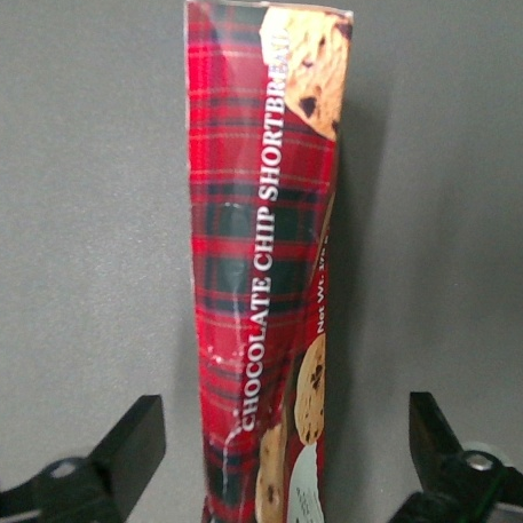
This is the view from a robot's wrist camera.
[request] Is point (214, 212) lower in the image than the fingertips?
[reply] no
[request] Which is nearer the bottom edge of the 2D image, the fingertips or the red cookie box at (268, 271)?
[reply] the fingertips
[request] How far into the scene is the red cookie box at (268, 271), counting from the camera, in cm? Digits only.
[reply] 9.9
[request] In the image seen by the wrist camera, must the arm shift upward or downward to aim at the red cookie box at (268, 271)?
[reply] up
